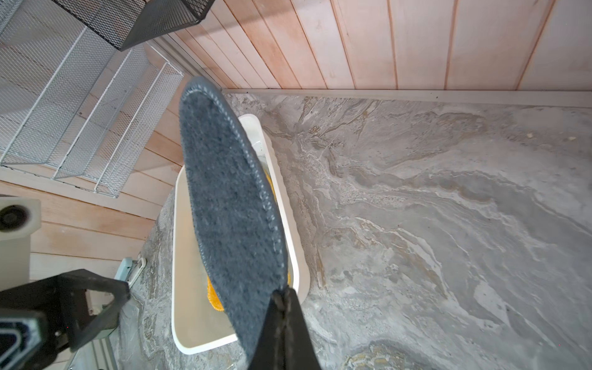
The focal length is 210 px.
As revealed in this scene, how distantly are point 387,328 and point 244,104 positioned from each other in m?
0.540

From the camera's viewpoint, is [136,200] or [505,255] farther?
[136,200]

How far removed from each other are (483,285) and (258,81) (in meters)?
0.566

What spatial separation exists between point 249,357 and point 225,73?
2.123 ft

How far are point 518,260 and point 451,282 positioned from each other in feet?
0.208

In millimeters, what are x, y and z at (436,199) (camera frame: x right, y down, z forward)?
(179, 17, 279)

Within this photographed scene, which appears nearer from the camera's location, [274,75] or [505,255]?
[505,255]

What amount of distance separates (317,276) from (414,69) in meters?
0.333

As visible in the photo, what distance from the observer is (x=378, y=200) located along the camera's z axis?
0.313 m

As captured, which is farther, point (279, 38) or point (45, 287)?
point (279, 38)

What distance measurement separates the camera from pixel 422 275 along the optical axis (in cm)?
26.0

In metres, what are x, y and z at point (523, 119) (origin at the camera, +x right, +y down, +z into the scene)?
(0.270, -0.073, 0.264)

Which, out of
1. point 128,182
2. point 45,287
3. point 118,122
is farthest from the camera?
point 128,182

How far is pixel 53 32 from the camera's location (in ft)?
1.288

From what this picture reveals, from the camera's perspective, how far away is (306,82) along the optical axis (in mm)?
475

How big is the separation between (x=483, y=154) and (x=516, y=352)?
7.56 inches

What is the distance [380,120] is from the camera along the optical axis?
35.3 cm

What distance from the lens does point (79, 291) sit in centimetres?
17.9

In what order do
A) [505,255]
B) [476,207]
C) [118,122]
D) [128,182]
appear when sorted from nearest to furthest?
[505,255]
[476,207]
[118,122]
[128,182]

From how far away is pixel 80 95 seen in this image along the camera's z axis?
436mm

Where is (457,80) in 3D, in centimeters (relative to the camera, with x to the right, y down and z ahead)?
(23.8, -14.5, 32.2)

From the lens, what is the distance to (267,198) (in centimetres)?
9.6

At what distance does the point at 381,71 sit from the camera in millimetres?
365
